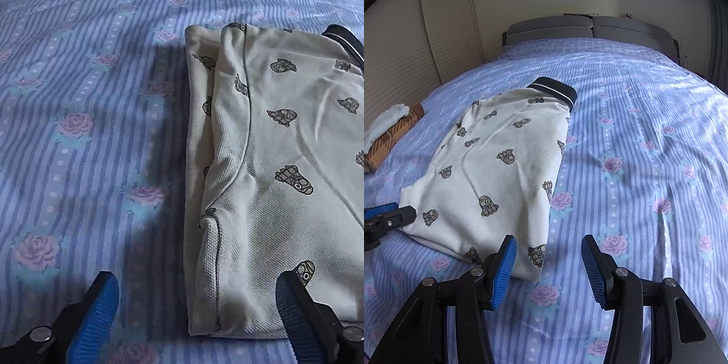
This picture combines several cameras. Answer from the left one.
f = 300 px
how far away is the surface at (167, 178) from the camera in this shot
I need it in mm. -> Around 168 mm.
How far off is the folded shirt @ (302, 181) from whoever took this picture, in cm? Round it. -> The depth is 16 cm.
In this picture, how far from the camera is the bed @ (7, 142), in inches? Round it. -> Its depth is about 7 in.
